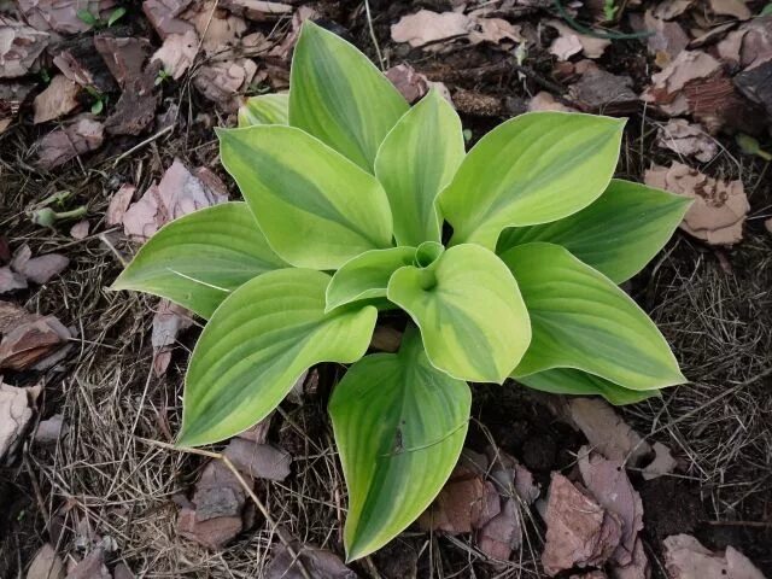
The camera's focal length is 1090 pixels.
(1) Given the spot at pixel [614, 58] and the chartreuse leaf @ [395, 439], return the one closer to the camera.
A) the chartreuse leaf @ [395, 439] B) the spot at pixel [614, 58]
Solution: A
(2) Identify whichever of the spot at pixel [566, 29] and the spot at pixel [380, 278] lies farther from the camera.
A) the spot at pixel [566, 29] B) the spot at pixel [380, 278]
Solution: A
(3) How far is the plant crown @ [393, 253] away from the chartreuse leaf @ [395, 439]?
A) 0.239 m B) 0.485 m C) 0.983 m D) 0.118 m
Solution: D
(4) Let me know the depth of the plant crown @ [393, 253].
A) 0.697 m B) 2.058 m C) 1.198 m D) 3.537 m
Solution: A
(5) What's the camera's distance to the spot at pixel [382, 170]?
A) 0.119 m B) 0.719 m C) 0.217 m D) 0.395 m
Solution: B
